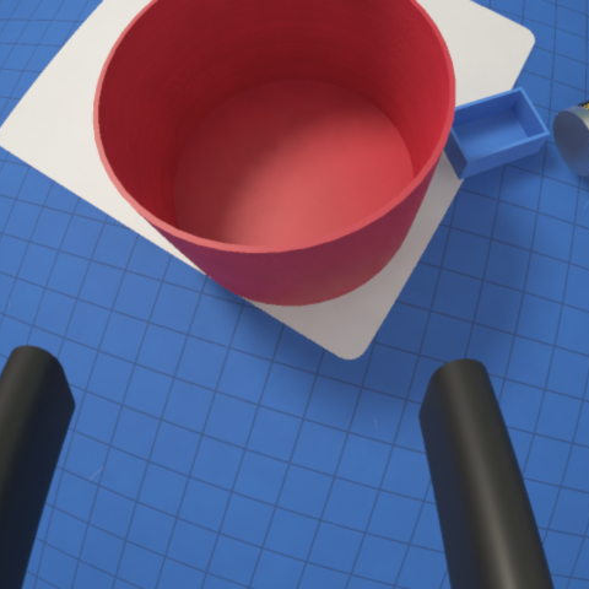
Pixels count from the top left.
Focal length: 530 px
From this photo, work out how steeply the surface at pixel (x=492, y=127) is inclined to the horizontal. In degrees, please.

0

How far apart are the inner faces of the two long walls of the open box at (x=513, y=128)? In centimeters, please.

4.5

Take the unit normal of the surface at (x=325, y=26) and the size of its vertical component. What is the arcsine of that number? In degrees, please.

1

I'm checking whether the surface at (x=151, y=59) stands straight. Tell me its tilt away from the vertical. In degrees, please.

1

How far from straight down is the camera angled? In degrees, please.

13

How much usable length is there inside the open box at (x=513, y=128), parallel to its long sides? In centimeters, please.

8.0

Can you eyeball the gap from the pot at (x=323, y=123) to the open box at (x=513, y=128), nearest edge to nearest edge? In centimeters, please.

2.8

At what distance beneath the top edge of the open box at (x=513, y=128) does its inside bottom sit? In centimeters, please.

3.3

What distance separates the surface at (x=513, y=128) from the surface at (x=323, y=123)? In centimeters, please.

17.9

